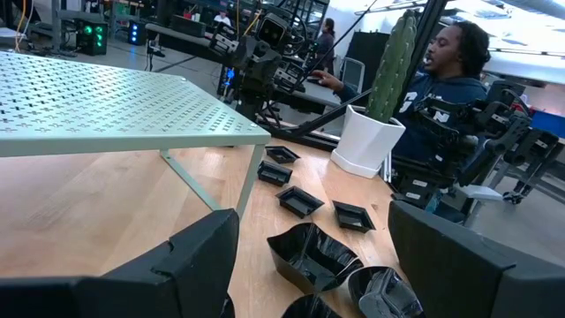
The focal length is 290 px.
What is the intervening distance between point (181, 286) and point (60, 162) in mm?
443

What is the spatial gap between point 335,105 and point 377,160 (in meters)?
0.561

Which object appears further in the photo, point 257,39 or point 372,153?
point 372,153

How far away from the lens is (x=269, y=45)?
54.9 centimetres

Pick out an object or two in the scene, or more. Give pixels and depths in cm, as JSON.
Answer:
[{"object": "table", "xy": [190, 110], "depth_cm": 31.7}]

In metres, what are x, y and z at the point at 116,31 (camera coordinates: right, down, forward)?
(-2.320, -1.806, 3.908)

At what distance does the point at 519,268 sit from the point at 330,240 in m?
0.312

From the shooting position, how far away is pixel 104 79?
32.5 cm

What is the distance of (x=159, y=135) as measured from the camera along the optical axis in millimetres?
236

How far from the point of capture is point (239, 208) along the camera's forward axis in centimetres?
35.6

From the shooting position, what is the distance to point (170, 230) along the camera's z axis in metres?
0.340

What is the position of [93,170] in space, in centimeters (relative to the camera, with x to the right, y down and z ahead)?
(-27.2, 1.1, 40.2)

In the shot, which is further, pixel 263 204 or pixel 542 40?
pixel 542 40

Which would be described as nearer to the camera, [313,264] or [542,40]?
[313,264]

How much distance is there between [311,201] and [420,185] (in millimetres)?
536

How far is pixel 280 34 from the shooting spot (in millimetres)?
538

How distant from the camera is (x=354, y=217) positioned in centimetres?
47.6

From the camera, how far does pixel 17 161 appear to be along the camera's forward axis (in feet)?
1.217
